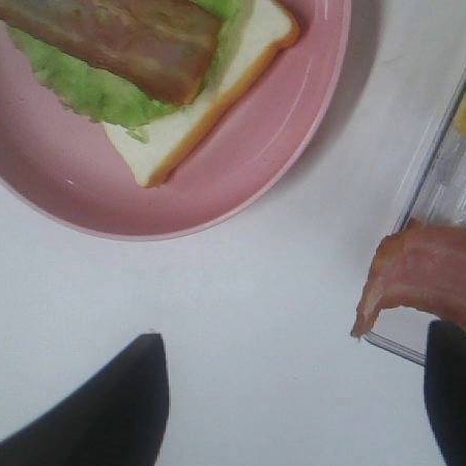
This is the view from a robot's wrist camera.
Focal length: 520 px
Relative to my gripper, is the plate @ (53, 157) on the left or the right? left
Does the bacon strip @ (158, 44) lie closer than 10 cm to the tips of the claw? nope
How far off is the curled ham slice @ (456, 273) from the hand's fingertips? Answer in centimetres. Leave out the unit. 15.2
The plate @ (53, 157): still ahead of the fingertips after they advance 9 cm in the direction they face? yep
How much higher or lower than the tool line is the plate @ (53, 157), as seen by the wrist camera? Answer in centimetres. 1.0 up
